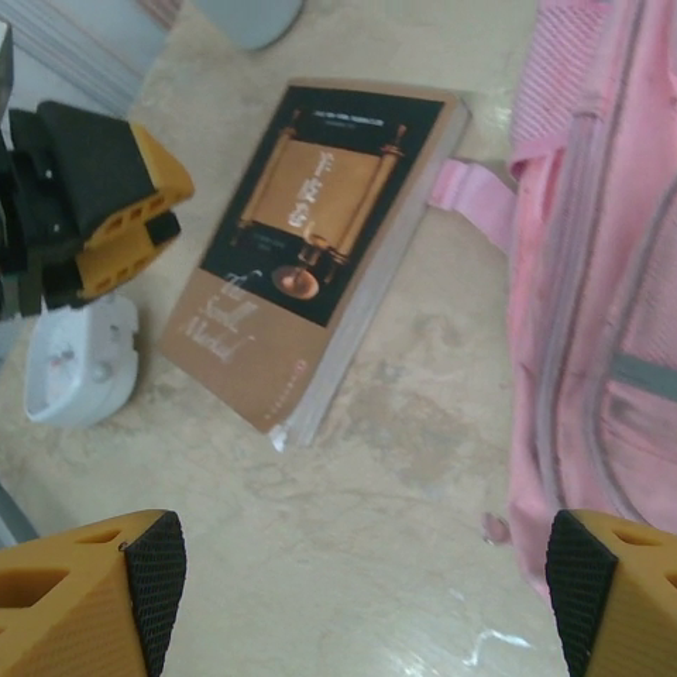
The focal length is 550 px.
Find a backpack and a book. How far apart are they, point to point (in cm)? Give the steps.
Backpack: at (655, 229), depth ≈ 18.8 cm
Book: at (278, 302), depth ≈ 33.0 cm
Offset across the image ≈ 15.3 cm
Depth offset = 33.0 − 18.8 = 14.2 cm
Distance = √(offset across the image² + depth offset²) = √(15.3² + 14.2²) = 20.9 cm
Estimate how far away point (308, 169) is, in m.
0.345
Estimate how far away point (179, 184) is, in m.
0.243
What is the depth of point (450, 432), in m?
0.266
